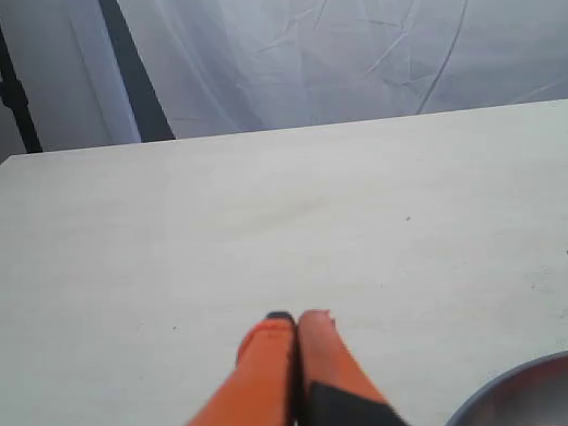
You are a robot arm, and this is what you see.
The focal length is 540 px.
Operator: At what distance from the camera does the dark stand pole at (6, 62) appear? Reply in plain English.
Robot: 0.790 meters from the camera.
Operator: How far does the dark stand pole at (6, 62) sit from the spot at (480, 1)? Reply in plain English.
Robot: Somewhere around 0.681 meters.
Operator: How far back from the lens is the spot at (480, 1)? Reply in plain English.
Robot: About 0.748 meters from the camera.
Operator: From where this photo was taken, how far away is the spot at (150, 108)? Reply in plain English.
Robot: Approximately 0.891 meters.
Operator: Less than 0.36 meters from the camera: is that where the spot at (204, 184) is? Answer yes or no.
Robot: No
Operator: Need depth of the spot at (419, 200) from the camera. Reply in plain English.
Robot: I'd estimate 0.508 meters.
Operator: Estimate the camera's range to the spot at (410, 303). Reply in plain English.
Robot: Roughly 0.390 meters from the viewpoint.
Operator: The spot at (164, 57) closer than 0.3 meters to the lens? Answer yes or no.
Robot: No
